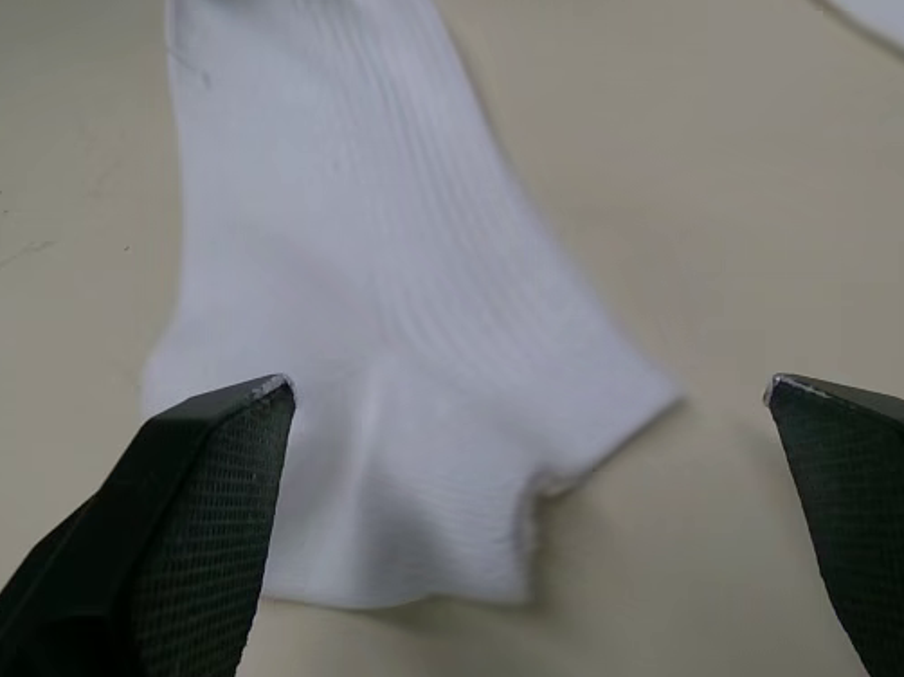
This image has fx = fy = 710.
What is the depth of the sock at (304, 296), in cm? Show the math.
Actual span ≈ 9.1 cm
Edges: (144, 397), (508, 168)
Span in the image = sqrt((508 - 144)^2 + (397 - 168)^2) = 430 px
Distance = focal length * actual span / span in the image = 710 * 9.1 / 430 = 15.0 cm
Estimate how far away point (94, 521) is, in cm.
6.2
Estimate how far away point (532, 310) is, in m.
0.142
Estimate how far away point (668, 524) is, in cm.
11.9
